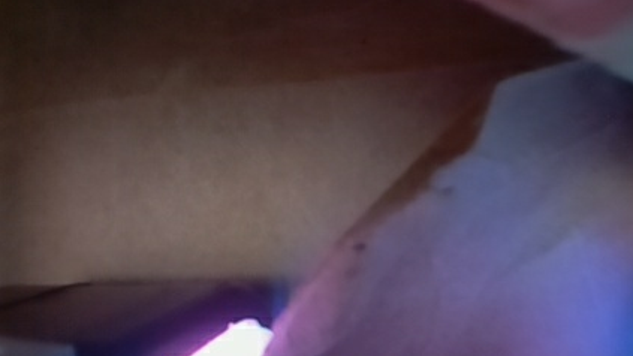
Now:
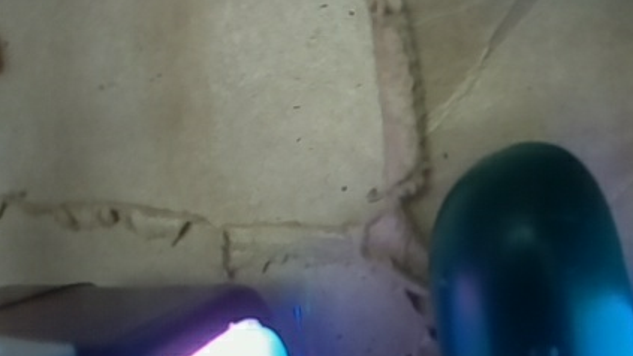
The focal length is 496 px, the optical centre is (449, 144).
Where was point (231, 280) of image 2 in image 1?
on the gripper
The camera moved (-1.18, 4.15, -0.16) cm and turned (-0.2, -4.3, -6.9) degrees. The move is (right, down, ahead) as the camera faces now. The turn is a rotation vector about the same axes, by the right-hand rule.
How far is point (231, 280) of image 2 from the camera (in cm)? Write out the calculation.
Same point in image 1: it moves with the camera, so can't triangulate
Estimated depth: about 6.9 cm
